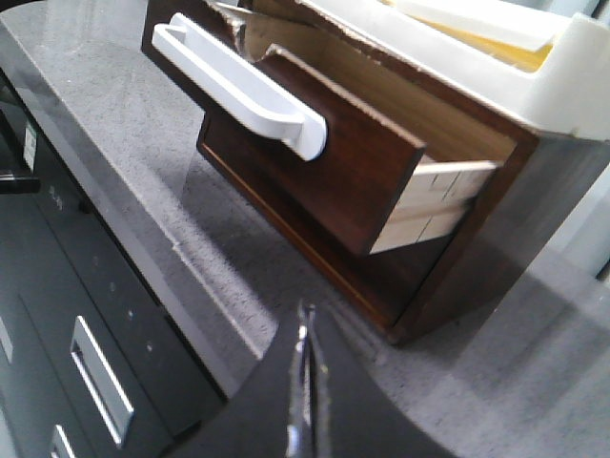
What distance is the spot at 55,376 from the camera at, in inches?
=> 27.3 in
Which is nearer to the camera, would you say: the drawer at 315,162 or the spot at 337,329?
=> The spot at 337,329
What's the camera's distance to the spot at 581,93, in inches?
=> 13.0 in
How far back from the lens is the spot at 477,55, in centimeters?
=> 33.3 cm
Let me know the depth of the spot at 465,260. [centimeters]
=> 37.0 cm
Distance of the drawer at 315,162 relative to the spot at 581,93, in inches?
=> 7.7 in
